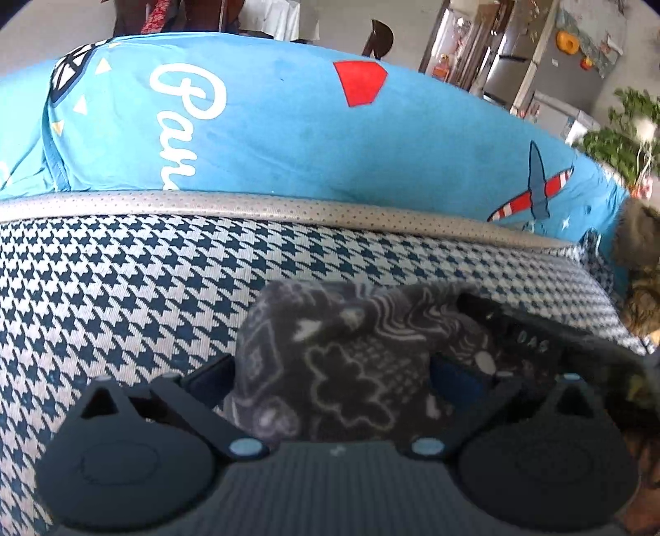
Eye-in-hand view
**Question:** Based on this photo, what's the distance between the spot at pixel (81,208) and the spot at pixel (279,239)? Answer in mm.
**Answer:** About 219 mm.

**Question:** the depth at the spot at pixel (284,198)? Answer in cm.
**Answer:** About 30.4 cm.

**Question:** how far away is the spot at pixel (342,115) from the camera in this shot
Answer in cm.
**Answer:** About 28.1 cm.

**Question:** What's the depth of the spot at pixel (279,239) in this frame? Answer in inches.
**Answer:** About 10.8 in.

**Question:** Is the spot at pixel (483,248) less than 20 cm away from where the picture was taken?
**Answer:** No.

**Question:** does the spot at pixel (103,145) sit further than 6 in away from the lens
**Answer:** Yes.

